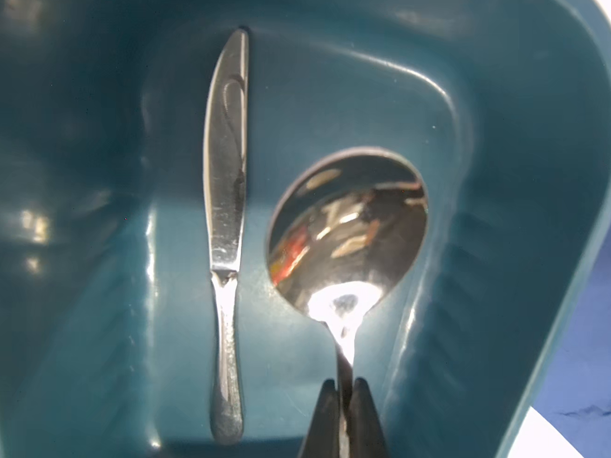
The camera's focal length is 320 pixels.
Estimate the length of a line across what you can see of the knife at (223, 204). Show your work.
Physical span ≈ 18.7 cm
Edge pixels: (221, 443), (226, 43)
Span in the image = √((226 − 221)² + (443 − 43)²) = 400 px
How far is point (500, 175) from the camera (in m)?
0.130
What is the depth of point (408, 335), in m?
0.177
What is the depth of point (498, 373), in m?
0.122
